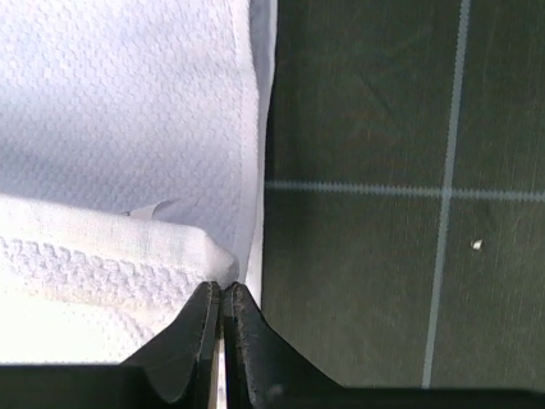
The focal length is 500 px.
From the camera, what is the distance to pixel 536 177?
19.1 centimetres

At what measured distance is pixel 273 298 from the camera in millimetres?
217

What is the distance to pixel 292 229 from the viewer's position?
0.212m

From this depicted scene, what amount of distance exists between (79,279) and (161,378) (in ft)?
0.317

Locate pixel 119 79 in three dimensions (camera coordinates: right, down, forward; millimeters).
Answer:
(-63, -51, 204)

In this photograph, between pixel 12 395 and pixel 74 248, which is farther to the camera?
pixel 74 248

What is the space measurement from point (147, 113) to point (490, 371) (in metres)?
0.172

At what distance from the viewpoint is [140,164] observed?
0.202 metres

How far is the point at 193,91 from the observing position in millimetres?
197

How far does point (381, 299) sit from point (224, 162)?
8.5 centimetres

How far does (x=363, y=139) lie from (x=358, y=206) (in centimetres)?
2.6

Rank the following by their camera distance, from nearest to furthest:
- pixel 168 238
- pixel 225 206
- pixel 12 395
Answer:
pixel 12 395 → pixel 168 238 → pixel 225 206

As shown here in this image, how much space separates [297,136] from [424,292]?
8.1 centimetres

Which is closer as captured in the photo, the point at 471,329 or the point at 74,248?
the point at 74,248

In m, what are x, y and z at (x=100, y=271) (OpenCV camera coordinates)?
(-0.056, 0.022, 0.157)

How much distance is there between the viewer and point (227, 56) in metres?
0.188

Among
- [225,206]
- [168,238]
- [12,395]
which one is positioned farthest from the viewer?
[225,206]

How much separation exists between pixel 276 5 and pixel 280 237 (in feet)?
0.303

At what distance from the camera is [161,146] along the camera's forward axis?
20.1cm

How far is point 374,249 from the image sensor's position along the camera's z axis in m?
0.206

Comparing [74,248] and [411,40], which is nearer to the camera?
[74,248]

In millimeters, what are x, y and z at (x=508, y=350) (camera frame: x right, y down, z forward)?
(93, 58, 200)

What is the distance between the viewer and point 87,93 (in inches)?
8.18
